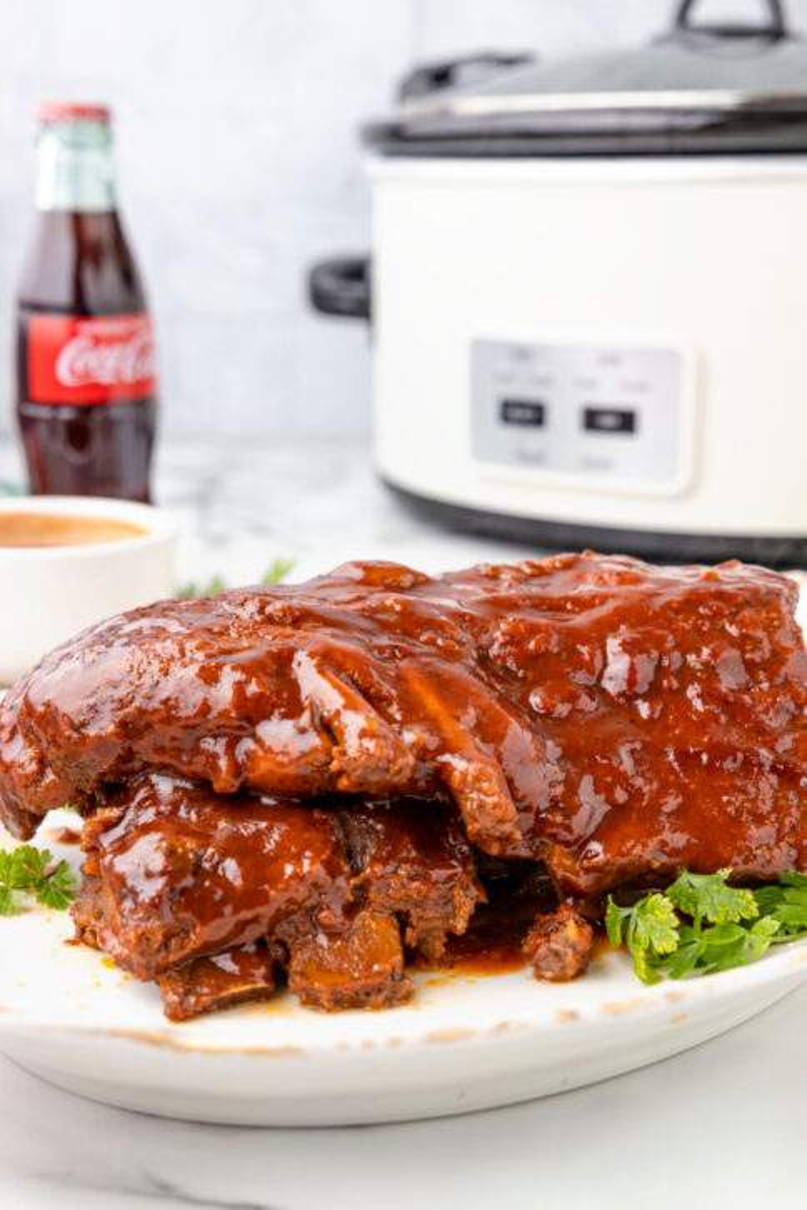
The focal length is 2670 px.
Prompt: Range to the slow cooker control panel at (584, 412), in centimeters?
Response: 121.1 centimeters

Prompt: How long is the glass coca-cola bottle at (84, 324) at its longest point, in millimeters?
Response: 182 millimeters

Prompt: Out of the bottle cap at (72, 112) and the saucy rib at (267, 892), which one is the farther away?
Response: the bottle cap

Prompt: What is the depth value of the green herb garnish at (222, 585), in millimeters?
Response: 1136 millimeters

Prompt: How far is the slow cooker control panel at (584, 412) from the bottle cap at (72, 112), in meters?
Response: 0.267 meters

